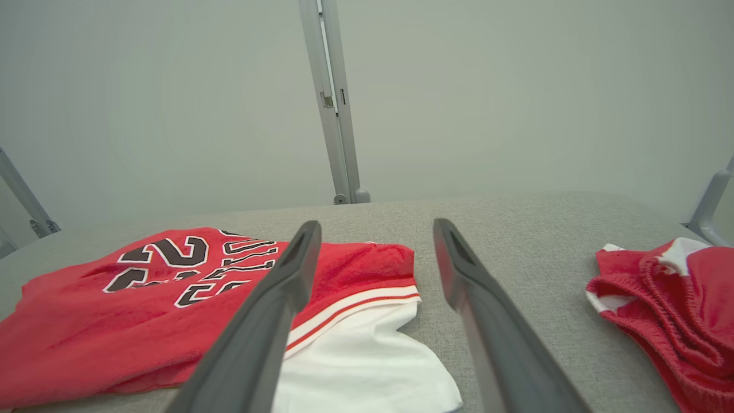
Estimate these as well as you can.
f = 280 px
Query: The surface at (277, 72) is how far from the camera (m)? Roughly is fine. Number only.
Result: 0.63
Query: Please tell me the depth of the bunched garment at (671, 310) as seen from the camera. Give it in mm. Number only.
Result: 181
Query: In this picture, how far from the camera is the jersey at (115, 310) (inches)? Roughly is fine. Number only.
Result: 9
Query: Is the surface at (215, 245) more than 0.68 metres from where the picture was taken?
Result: Nope.
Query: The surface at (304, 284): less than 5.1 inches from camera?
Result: Yep.
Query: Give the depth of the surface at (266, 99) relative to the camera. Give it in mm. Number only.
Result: 658
